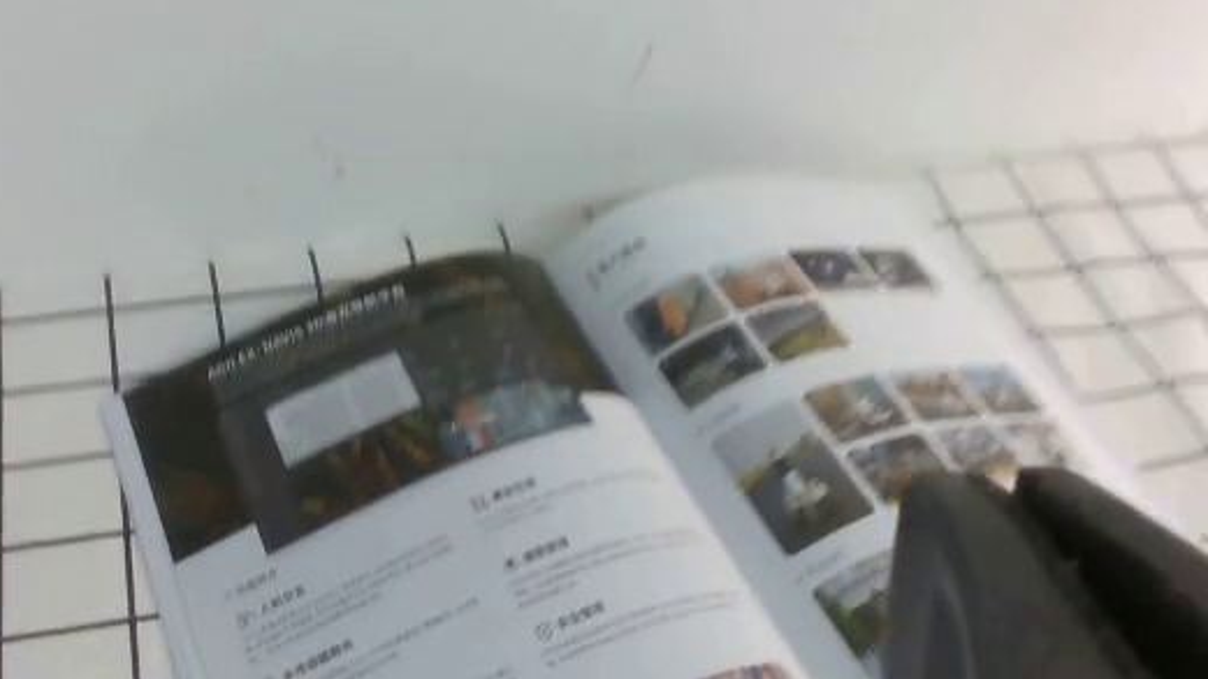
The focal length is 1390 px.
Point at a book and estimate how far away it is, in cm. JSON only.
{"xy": [562, 501], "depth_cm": 53.8}
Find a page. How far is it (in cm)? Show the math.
Pixel: (423, 541)
Edge pixels: (170, 644), (687, 494)
Apparent span = sqrt((687 - 170)^2 + (644 - 494)^2) = 538 px
Actual span: about 20.7 cm
Depth = focal length * actual span / apparent span = 1390 * 20.7 / 538 = 53.5 cm
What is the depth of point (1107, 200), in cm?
75.6
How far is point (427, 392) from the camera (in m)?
0.579
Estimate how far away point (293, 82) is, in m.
0.611
